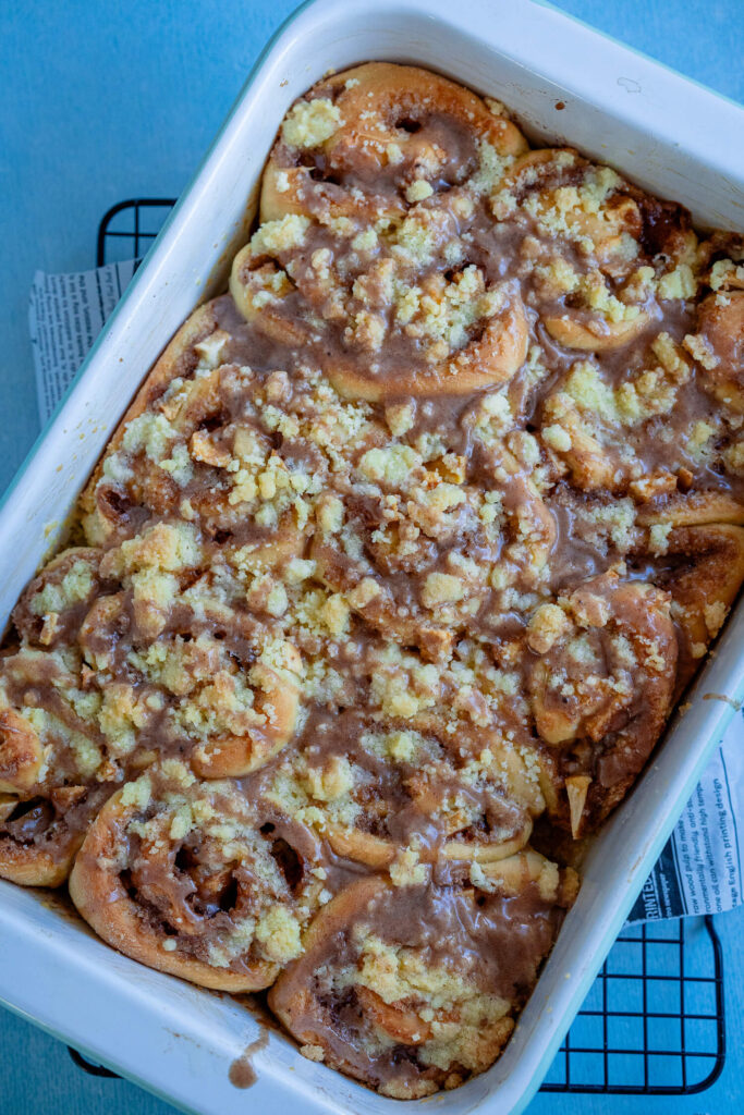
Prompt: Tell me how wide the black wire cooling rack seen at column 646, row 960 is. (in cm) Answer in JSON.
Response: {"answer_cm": 21.5}

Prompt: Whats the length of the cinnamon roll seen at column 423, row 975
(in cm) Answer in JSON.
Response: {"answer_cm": 8.5}

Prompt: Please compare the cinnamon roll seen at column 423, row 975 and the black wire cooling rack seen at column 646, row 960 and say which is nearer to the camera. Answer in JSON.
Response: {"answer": "cinnamon roll"}

